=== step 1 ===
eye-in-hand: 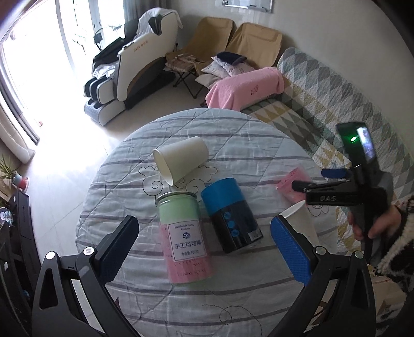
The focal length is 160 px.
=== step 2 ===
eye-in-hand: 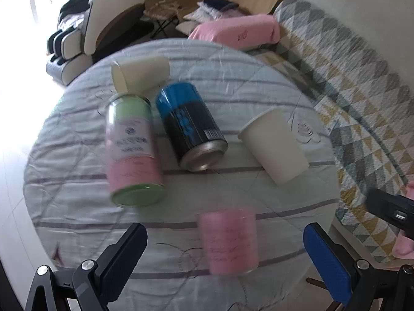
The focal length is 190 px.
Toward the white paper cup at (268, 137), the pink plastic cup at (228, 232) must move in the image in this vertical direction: up.
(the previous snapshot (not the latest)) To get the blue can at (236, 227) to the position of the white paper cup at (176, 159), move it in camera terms 3.6 inches left, 3.8 inches up and 2.1 inches forward.
